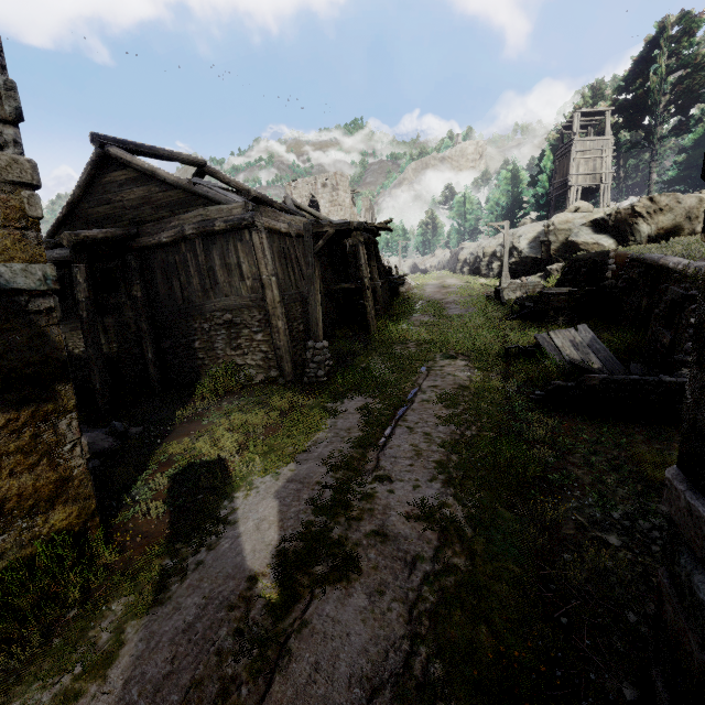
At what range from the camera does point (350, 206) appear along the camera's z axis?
32500mm

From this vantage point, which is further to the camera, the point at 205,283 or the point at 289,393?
the point at 205,283

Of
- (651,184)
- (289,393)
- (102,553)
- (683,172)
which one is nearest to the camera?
(102,553)

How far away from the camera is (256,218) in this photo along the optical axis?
11.0 m

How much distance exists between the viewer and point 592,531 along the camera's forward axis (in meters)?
4.88

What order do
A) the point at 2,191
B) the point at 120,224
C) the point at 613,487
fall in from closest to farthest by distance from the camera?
the point at 2,191 → the point at 613,487 → the point at 120,224

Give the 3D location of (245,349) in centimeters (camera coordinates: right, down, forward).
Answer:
(-357, -9, 1170)

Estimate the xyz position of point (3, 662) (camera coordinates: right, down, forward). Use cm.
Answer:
(-377, 335, 381)

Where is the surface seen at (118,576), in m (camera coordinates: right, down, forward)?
(-3.13, 2.99, 4.71)

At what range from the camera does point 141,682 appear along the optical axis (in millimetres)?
3441

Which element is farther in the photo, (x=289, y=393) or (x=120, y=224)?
(x=120, y=224)

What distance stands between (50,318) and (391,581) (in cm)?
561

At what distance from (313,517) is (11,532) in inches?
152

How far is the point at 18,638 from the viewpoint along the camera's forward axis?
4.16m

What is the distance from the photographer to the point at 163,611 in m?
4.09

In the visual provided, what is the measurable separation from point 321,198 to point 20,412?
30.9m

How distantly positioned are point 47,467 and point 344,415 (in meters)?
5.41

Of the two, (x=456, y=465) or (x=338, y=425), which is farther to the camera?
(x=338, y=425)

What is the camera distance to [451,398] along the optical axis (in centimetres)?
880

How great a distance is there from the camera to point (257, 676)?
3434 millimetres

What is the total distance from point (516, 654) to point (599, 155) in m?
38.8

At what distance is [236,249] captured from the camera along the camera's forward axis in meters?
11.2

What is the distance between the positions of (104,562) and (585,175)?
3965 centimetres
